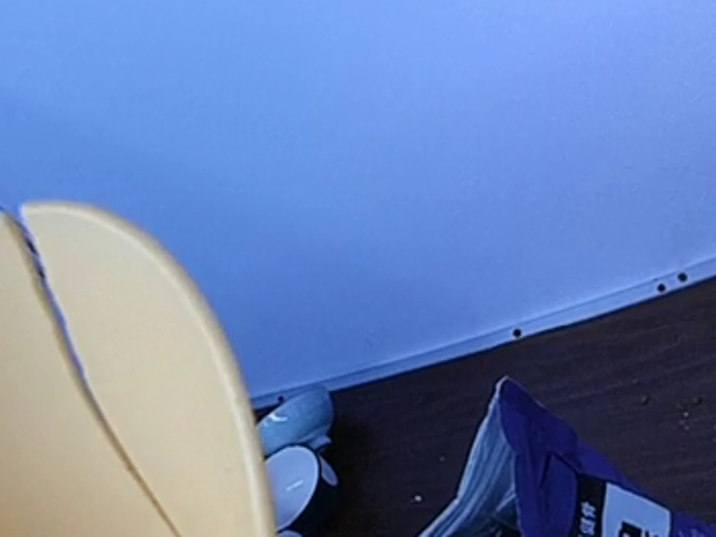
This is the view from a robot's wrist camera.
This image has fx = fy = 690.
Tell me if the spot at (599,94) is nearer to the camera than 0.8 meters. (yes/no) yes
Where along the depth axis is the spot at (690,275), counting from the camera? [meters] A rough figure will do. About 0.64 meters from the camera.
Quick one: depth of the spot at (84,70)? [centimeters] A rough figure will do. It's about 65 centimeters away.
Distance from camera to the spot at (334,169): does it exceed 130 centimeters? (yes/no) no
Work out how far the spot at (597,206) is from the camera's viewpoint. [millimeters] Depth: 637 millimeters.
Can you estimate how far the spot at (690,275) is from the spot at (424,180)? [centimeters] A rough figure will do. Around 29 centimeters.
